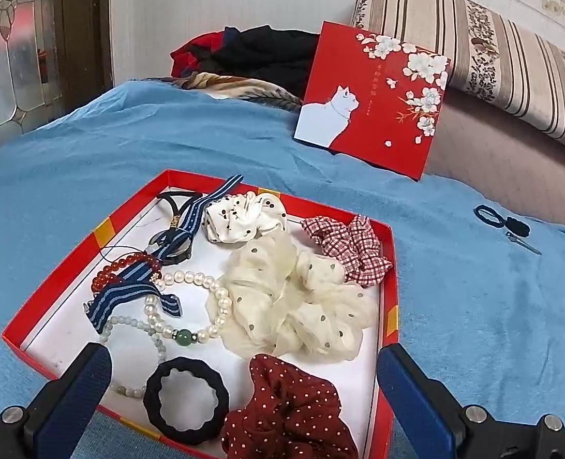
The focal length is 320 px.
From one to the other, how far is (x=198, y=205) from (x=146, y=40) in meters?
0.994

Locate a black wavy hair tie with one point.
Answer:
[186,400]

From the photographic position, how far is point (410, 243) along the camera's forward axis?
345 mm

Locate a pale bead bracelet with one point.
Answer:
(131, 326)

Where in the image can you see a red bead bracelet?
[116, 267]

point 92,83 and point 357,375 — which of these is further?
point 92,83

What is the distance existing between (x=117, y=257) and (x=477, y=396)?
0.333m

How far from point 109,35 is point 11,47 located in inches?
14.90

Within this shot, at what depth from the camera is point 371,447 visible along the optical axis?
0.532 ft

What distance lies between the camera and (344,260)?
26.1cm

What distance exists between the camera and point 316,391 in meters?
0.169

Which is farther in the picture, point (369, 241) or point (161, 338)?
point (369, 241)

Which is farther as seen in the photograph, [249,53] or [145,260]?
[249,53]

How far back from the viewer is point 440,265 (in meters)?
0.325

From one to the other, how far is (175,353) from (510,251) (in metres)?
0.451

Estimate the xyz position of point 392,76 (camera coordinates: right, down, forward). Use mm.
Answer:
(188, -255, 466)

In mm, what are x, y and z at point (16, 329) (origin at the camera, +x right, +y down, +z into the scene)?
(-184, 67, 156)

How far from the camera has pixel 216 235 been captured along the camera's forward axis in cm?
27.9

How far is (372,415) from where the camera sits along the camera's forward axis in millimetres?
183

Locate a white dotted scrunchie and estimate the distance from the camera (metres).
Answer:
[242, 218], 0.266 metres

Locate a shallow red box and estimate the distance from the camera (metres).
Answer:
(389, 270), 0.272 metres

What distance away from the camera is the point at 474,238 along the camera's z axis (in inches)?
15.06

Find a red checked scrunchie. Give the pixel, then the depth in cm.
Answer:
(348, 241), 28.0 cm
